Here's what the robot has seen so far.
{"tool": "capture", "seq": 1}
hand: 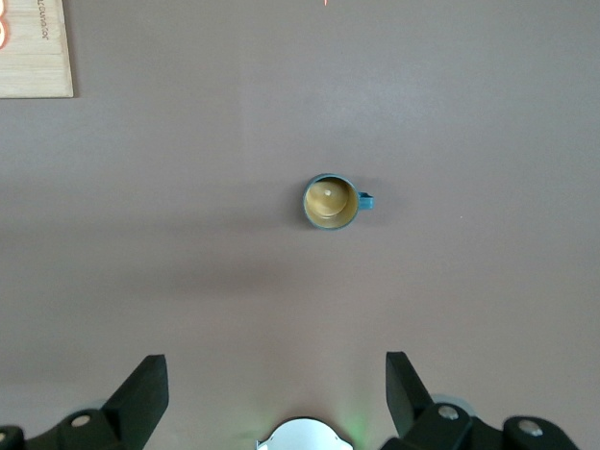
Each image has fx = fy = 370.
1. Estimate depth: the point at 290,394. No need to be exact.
~72 centimeters
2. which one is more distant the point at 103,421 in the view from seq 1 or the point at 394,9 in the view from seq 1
The point at 394,9 in the view from seq 1
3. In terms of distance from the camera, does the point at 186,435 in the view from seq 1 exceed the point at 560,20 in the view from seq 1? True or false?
True
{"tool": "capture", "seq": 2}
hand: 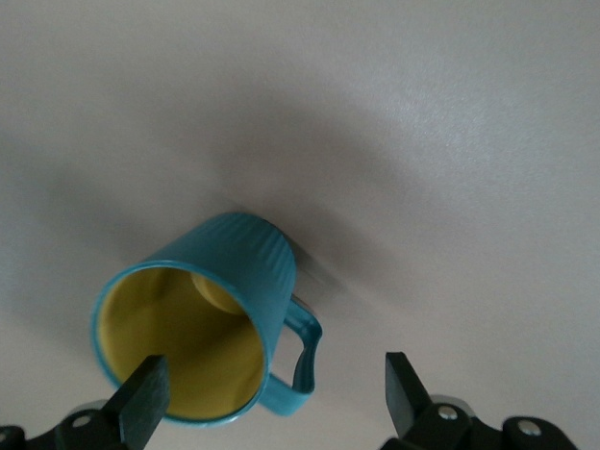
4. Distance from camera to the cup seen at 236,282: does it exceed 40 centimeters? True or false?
False
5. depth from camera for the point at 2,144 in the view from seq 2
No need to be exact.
~25 centimeters
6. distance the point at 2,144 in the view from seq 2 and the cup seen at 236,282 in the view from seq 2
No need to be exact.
~22 centimeters
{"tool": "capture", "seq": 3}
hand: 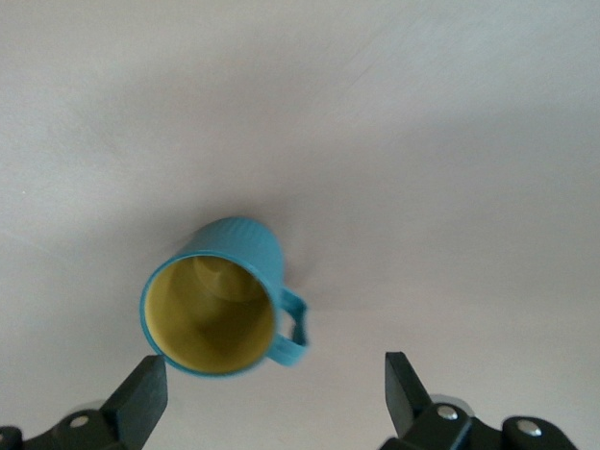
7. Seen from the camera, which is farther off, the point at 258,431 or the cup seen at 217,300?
The point at 258,431
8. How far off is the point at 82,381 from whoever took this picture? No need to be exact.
~35 centimeters
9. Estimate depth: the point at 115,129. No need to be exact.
~29 centimeters
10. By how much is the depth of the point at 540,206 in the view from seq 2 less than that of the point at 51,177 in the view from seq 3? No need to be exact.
9 centimeters
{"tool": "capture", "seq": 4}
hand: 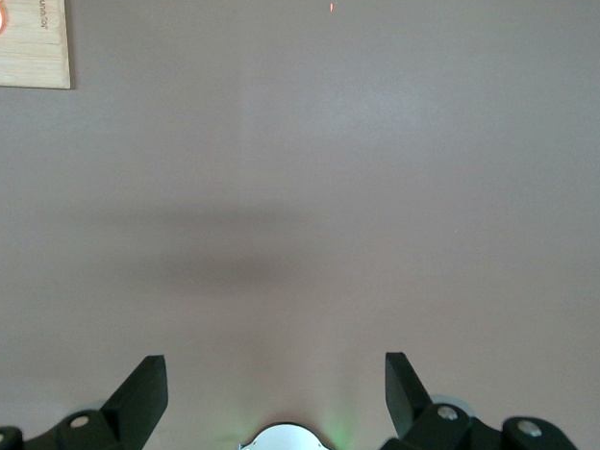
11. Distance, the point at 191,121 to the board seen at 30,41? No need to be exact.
~28 centimeters
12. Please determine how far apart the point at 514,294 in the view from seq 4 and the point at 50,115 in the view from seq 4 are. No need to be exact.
~86 centimeters
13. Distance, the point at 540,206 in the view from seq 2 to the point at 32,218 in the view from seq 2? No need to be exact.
~34 centimeters
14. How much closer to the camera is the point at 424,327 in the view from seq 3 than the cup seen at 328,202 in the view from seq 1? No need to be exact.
31 centimeters
